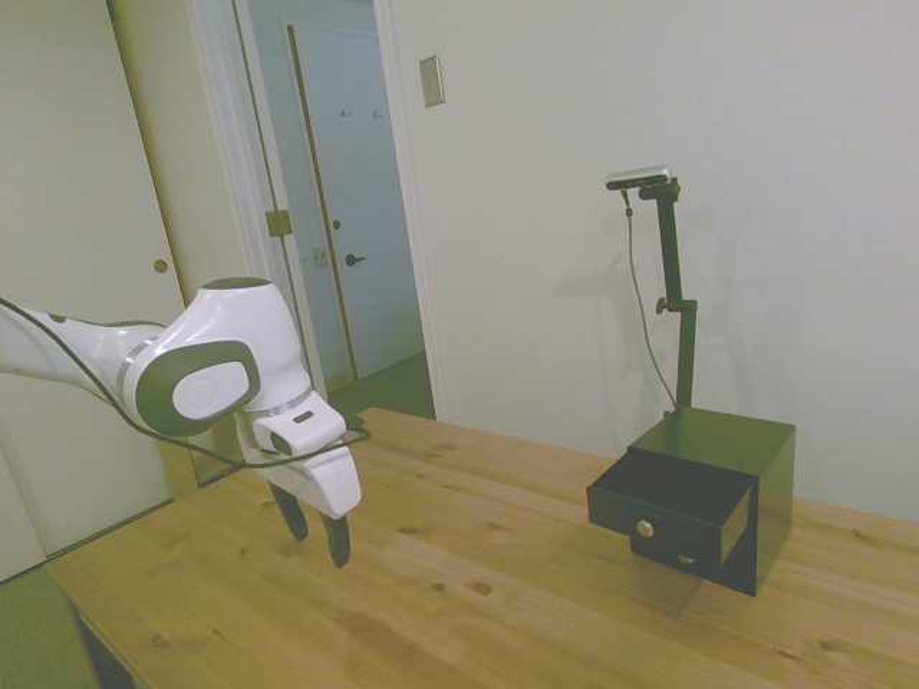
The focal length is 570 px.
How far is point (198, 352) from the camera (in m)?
0.51
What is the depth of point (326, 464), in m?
0.58
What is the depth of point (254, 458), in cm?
69.3
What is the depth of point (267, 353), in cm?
57.0
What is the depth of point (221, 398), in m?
0.53
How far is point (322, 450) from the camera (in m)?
0.59
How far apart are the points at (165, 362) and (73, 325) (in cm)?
12.6
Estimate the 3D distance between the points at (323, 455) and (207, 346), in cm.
15.7
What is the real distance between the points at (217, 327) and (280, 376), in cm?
8.3
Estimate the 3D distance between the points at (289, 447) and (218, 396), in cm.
8.8
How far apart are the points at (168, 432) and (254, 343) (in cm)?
11.1
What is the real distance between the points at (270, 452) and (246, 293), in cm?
18.1
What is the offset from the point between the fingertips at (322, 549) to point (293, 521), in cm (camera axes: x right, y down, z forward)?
-3.9, -3.0, 1.2
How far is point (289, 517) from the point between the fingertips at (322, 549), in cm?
5.7
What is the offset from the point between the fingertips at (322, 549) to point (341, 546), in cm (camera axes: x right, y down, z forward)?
3.3, -2.0, -4.6
